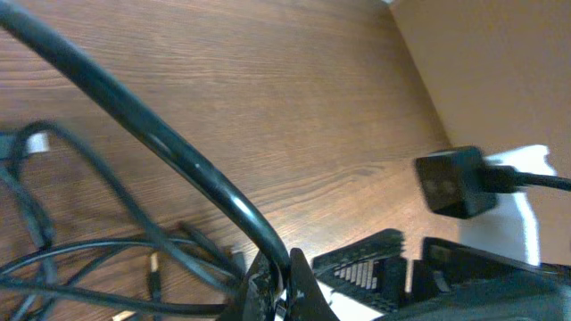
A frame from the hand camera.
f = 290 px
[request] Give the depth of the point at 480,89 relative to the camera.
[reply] Approx. 702 mm.
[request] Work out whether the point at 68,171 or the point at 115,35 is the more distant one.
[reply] The point at 115,35.
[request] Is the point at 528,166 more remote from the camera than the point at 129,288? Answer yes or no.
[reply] No.
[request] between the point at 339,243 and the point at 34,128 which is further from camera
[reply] The point at 339,243.
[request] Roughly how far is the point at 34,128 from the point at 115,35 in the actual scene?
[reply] Approx. 122 mm.
